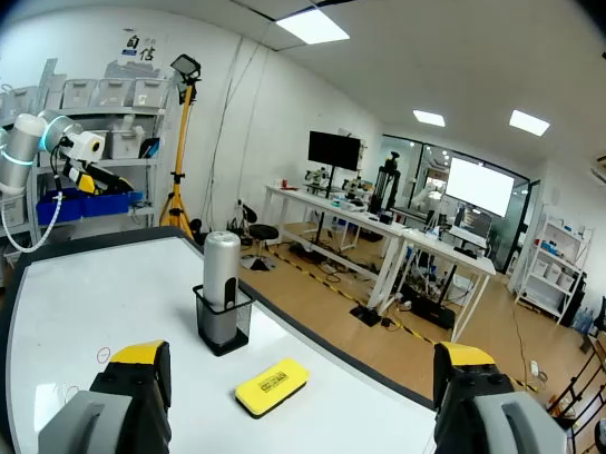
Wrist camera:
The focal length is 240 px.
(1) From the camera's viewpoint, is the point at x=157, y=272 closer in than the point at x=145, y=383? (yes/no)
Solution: no
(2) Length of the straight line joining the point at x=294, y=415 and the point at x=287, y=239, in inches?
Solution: about 119.2 inches
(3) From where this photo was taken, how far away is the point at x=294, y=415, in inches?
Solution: about 9.6 inches
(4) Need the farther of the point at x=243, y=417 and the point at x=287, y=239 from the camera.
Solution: the point at x=287, y=239
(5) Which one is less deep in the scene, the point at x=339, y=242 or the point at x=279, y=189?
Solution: the point at x=279, y=189
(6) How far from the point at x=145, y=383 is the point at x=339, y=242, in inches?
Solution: about 139.7 inches
